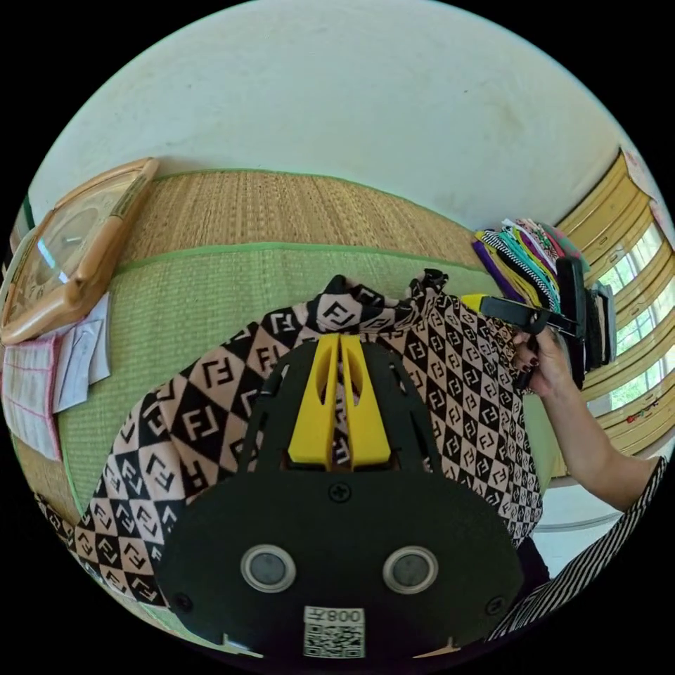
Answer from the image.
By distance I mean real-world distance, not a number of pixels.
the spot at (361, 444) to the spot at (429, 338) straight line = 0.27 meters.
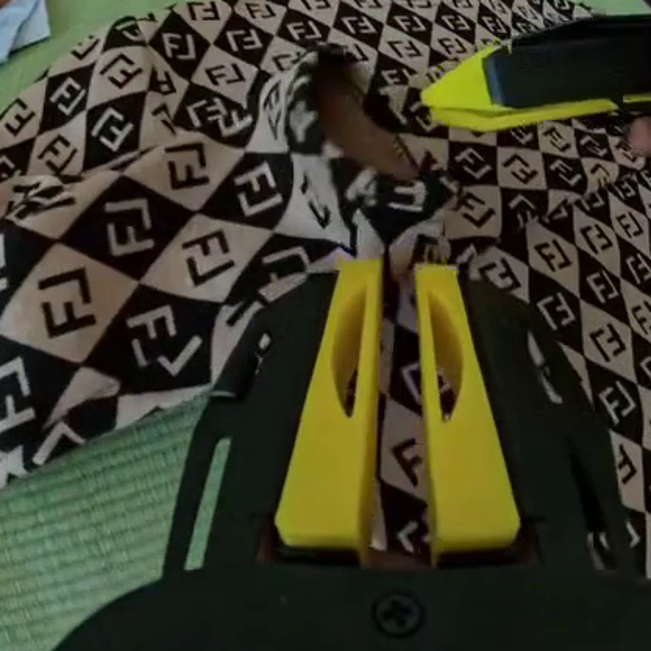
the spot at (60, 28) to the spot at (156, 128) straight line = 0.20 meters.
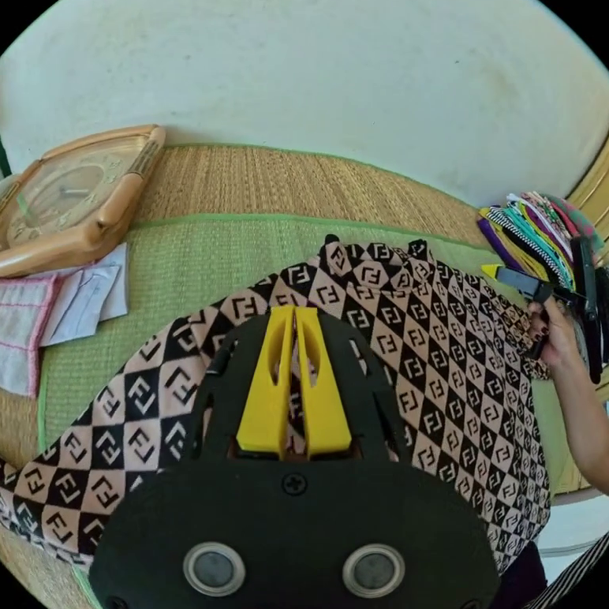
the spot at (271, 257) to the spot at (173, 246) straight line = 0.14 meters.
